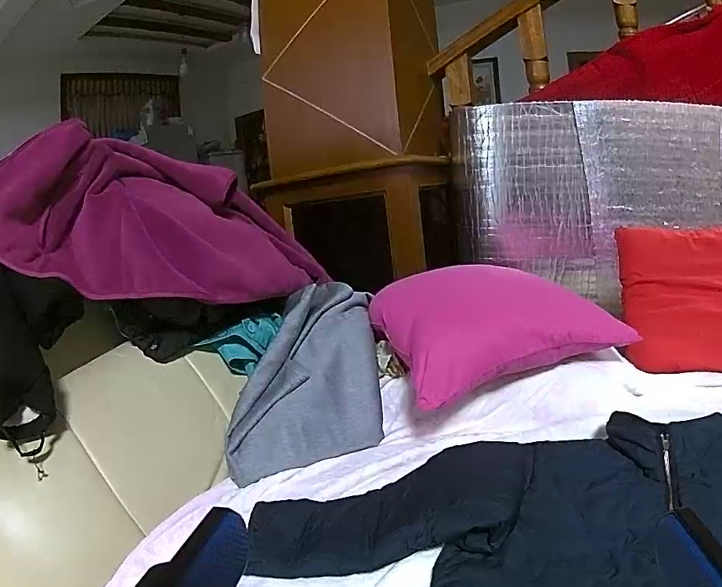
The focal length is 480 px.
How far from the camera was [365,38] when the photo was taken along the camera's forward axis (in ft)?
3.39

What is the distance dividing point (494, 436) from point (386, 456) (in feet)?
0.56

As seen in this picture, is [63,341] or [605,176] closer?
[63,341]

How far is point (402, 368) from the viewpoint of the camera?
0.84m

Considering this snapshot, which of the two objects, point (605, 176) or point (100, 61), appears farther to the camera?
point (100, 61)

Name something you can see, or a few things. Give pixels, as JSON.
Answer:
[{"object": "cream sofa", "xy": [19, 463]}]

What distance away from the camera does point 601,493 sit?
1.575 feet

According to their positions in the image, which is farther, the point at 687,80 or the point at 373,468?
the point at 687,80

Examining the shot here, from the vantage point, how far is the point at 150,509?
580 millimetres

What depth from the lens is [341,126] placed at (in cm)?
111.2

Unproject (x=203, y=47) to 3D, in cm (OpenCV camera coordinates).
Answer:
(-176.7, -265.4, 449.8)

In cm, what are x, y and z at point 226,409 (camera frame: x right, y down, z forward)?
(-22.7, 18.3, 76.3)

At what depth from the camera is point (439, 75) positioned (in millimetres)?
1246

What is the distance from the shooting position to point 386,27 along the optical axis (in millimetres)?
1006

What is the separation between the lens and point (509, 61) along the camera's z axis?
13.179ft

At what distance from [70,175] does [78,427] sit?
374 mm

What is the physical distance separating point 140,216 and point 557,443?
0.70 meters

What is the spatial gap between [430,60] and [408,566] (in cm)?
122.4
